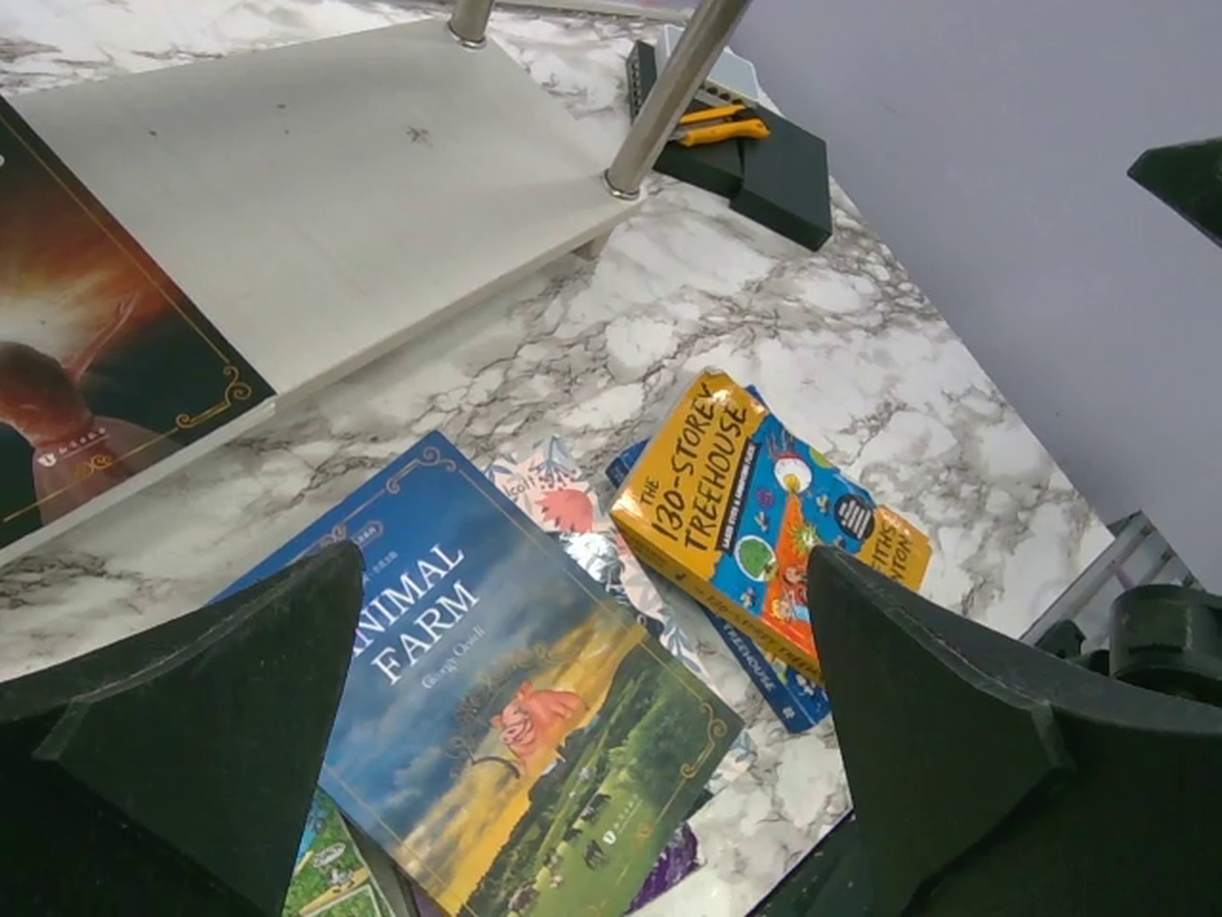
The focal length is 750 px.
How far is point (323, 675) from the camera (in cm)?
12.9
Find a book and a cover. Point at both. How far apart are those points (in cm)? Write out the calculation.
Book: pixel (499, 753), depth ≈ 31.4 cm
Cover: pixel (117, 373), depth ≈ 29.9 cm
Difference in the image plane ≈ 21.9 cm
Depth difference = 31.4 - 29.9 = 1.5 cm
Distance = √(difference in the image plane² + depth difference²) = √(21.9² + 1.5²) = 22.0 cm
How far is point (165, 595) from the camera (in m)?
0.337
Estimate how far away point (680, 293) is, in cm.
60.4
